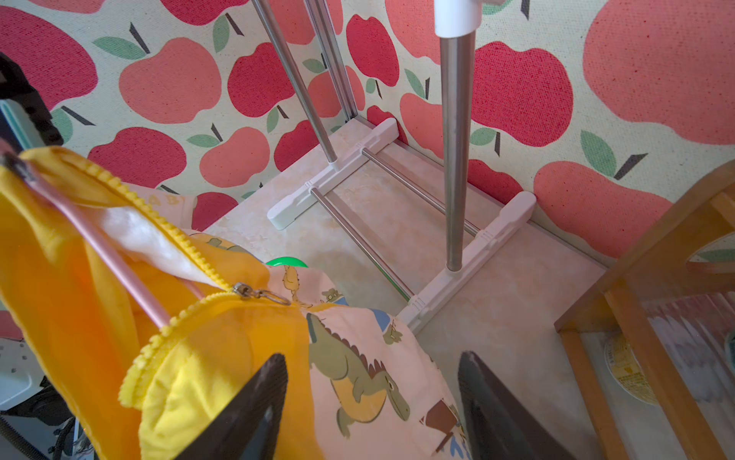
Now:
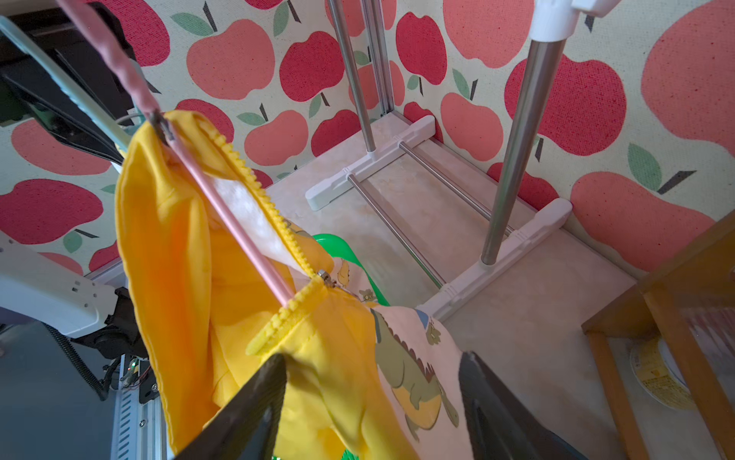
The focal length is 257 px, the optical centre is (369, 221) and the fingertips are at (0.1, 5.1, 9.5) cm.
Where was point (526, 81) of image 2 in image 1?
[446, 81]
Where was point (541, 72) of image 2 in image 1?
[458, 68]
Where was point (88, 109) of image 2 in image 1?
out of view
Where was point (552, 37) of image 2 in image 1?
[458, 32]
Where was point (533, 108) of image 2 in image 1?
[459, 109]
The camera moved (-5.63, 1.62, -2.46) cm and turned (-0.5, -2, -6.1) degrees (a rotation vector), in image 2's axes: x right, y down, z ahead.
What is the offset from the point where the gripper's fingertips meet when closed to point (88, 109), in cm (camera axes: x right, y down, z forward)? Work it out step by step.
In image 1: out of view, so can't triangulate
Depth by eye ≈ 14.2 cm
Right of the camera ≈ -15.6 cm
Down from the camera ≈ -5.8 cm
From the fingertips = (right, down, depth) - fingertips = (-15.6, -5.8, 14.2) - (0.1, 5.1, 9.5) = (-15.7, -10.9, 4.7) cm
Between the fingers? no
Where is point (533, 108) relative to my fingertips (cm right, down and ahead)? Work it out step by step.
In image 1: (459, 109)
Lens distortion: small
Without the rotation = (459, 109) rotated by (0.5, 2, 6.1) degrees = (481, 116)
Shift in x = 481 - 533 = -52 px
Pixels from centre = 481 - 369 = 112 px
Depth = (focal length × move right - pixels from centre × move ahead) / shift = (257 × (-5.63) - 112 × (-2.46)) / (-52) = (-1446.91 - (-275.52)) / (-52) = -1171.39 / (-52) = 22.5 cm
Right of the camera ≈ 14.4 cm
Down from the camera ≈ -9.2 cm
From the fingertips = (right, down, depth) - fingertips = (14.4, -9.2, 22.5) - (0.1, 5.1, 9.5) = (14.3, -14.3, 13.0) cm
Between the fingers? no
